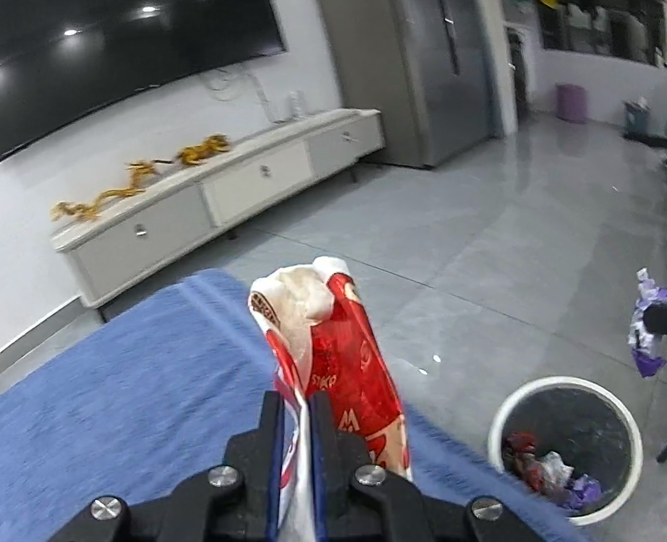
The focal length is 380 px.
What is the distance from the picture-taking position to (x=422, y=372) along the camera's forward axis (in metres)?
0.924

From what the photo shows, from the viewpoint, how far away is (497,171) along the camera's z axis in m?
2.033

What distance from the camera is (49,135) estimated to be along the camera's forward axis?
46.56 inches

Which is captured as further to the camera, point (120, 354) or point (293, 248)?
point (293, 248)

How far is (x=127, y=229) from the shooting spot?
1313 mm

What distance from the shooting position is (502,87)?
2419 millimetres

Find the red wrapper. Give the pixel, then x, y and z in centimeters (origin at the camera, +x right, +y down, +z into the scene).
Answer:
(340, 361), at (0.3, 3.4, 14.1)

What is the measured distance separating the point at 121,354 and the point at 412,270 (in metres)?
1.051

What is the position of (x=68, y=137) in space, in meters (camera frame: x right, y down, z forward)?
(-1.099, -0.601, 1.252)

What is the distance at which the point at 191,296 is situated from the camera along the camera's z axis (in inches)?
20.07

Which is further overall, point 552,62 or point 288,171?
point 552,62

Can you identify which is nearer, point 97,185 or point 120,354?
point 120,354

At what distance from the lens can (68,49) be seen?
107.8 centimetres

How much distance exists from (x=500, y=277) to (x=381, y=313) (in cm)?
43.5

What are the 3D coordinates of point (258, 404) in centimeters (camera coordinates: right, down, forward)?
(-6.8, 12.3, 32.9)

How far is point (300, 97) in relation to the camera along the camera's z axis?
207.1cm

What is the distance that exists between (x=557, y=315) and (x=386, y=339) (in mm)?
534

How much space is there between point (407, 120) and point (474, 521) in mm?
2217
